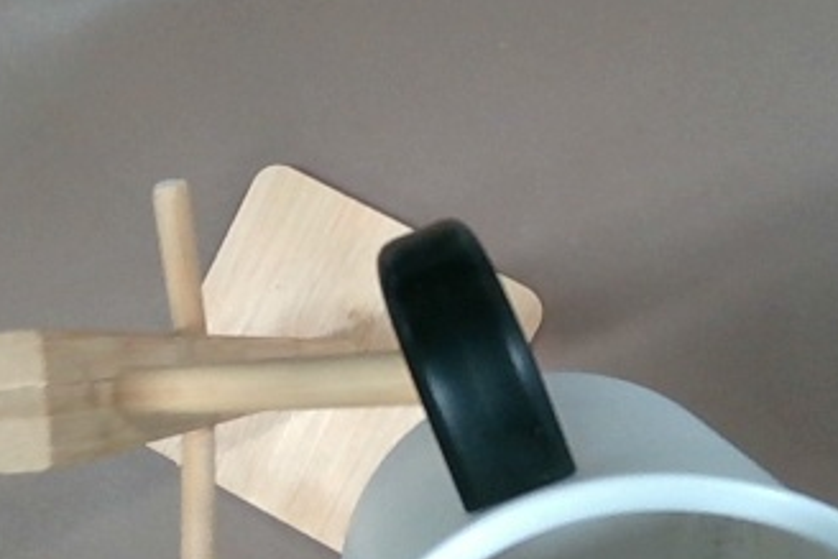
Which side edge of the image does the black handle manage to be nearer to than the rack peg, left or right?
right
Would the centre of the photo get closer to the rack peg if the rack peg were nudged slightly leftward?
no
